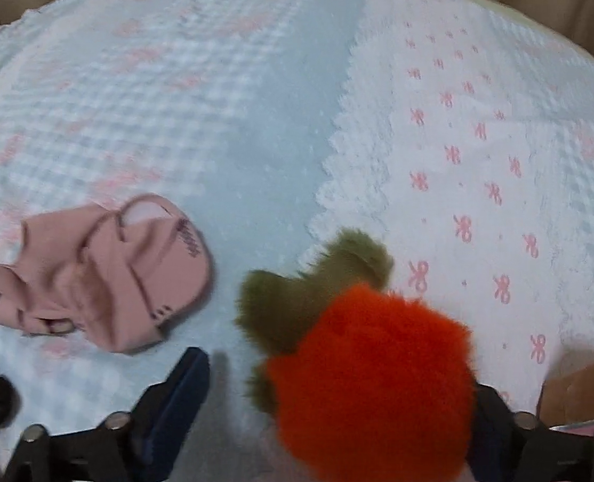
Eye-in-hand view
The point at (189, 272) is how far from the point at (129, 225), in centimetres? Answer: 3.8cm.
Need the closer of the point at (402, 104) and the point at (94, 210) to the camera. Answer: The point at (94, 210).
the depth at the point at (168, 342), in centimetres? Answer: 13.1cm.
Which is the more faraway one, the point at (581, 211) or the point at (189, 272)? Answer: The point at (581, 211).
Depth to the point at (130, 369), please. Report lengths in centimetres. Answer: 12.3cm.
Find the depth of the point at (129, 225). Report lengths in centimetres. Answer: 13.9cm.
